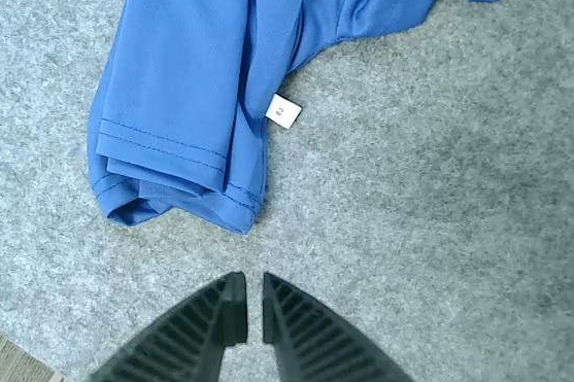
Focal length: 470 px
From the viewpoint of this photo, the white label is 20 cm away.
